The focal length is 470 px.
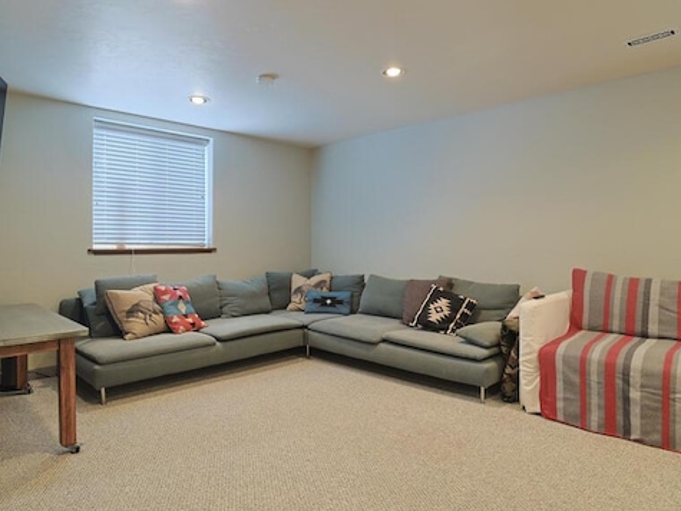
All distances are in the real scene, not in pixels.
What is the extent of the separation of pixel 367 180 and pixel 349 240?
76 centimetres

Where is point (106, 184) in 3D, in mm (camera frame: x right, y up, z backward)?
(-2190, 667, -4363)

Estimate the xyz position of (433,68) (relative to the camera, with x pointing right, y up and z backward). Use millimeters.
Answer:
(657, 1321, -3289)

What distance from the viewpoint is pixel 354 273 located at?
5568 millimetres

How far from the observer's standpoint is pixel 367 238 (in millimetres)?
5391

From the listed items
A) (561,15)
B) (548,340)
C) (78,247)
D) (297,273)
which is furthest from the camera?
(297,273)

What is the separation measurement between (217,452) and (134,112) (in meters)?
3.29

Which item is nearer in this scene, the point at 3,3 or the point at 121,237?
the point at 3,3

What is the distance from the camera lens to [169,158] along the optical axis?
15.9 feet

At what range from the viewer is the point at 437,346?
3.60m

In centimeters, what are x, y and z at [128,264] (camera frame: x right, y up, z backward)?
(-203, -9, -447)

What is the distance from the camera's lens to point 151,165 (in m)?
4.69

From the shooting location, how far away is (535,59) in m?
3.14

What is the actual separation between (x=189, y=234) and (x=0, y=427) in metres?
2.50

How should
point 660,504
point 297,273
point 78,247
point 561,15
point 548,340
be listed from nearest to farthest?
point 660,504, point 561,15, point 548,340, point 78,247, point 297,273

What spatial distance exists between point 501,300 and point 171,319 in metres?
2.81

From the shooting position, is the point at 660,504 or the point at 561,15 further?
the point at 561,15

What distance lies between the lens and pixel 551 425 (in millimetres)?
3000

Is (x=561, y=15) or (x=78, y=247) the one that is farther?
(x=78, y=247)

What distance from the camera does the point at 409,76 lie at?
347cm

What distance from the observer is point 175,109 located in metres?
4.29

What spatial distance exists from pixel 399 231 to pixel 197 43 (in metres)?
2.89

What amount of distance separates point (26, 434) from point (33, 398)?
29.0 inches
